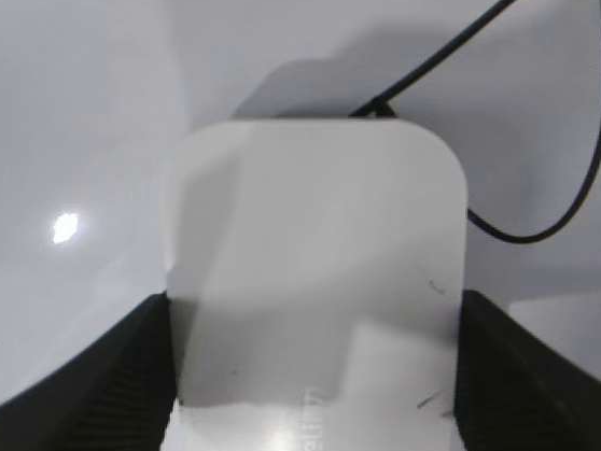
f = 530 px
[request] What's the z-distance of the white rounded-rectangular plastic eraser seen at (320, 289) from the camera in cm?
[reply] 10.9 centimeters.
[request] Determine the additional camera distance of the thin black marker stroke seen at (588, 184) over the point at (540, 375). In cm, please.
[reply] 4.9 centimeters.
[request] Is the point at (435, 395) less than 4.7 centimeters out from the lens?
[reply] No.
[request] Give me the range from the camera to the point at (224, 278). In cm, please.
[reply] 11.0 centimeters.
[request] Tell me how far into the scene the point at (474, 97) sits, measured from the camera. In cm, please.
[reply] 12.7 centimeters.
